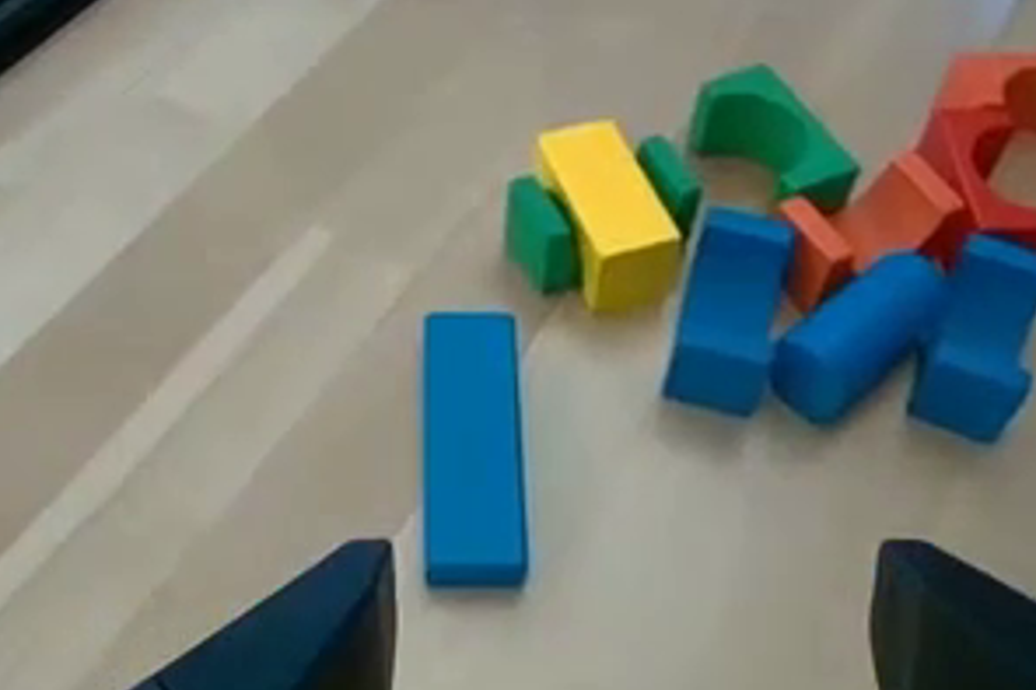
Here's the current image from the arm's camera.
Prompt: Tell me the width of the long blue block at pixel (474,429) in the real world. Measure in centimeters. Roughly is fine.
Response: 3

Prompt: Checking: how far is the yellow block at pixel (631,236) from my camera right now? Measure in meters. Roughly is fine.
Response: 0.37

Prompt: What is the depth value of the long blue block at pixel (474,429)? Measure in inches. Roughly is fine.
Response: 13

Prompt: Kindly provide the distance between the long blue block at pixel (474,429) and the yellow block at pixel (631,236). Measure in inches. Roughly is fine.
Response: 3

